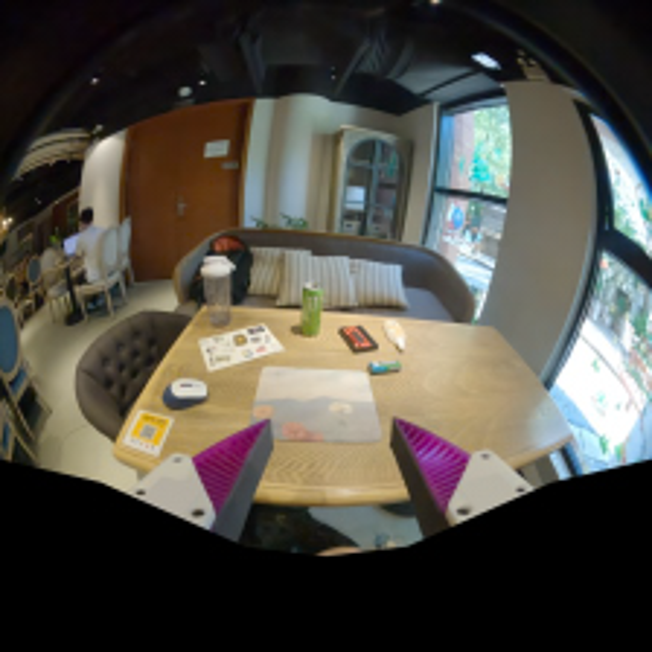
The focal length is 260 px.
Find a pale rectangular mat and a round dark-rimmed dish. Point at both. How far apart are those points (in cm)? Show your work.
Pale rectangular mat: pixel (321, 403), depth ≈ 53.2 cm
Round dark-rimmed dish: pixel (187, 391), depth ≈ 47.3 cm
Difference across the image ≈ 28.7 cm
Depth difference = 53.2 − 47.3 = 5.9 cm
Straight-line distance = √(difference across the image² + depth difference²) = √(28.7² + 5.9²) = 29.3 cm
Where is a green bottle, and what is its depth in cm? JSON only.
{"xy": [312, 307], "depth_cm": 71.3}
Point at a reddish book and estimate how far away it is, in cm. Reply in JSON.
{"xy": [356, 339], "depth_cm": 74.1}
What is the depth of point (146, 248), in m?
2.752
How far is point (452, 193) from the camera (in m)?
1.944
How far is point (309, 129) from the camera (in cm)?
236.9
